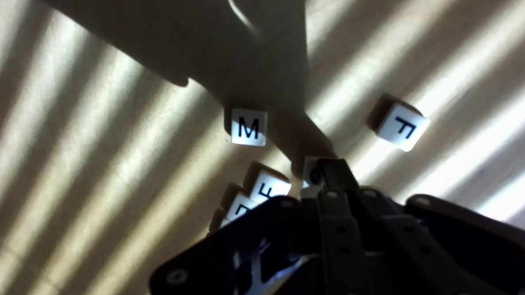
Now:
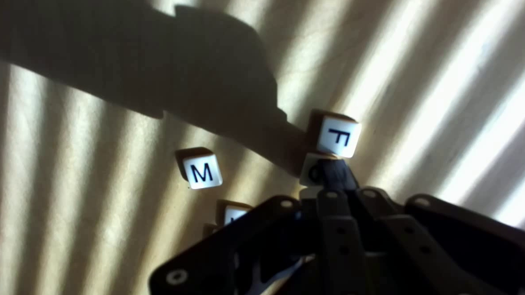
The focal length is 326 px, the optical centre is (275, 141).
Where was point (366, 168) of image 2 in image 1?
[417, 167]
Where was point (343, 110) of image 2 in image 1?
[415, 102]
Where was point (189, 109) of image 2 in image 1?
[256, 58]
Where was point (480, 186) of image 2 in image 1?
[520, 213]
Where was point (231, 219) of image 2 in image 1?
[262, 184]
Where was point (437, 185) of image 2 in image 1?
[479, 202]
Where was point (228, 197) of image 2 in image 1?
[265, 161]
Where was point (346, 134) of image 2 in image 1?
[412, 127]
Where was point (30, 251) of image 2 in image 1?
[29, 165]
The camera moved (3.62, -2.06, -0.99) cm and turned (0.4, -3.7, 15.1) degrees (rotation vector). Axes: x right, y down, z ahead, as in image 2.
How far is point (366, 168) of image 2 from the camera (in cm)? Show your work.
Same point in image 1: (417, 167)
Lens distortion: small
Without the rotation = (417, 167) rotated by (-0.4, 3.7, -15.1) degrees = (445, 128)
Parallax in x = 445 - 366 = 79 px
Pixels from centre = 445 - 275 = 170 px
Depth = (focal length * move right - pixels from centre * move ahead) / parallax = (326 * 3.62 - 170 * (-0.99)) / 79 = (1180.12 - (-168.3)) / 79 = 1348.42 / 79 = 17.1 cm
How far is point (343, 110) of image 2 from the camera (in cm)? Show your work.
Same point in image 1: (415, 102)
Lens distortion: small
Without the rotation = (415, 102) rotated by (-0.4, 3.7, -15.1) degrees = (425, 64)
Parallax in x = 425 - 343 = 82 px
Pixels from centre = 425 - 275 = 150 px
Depth = (focal length * move right - pixels from centre * move ahead) / parallax = (326 * 3.62 - 150 * (-0.99)) / 82 = (1180.12 - (-148.5)) / 82 = 1328.62 / 82 = 16.2 cm
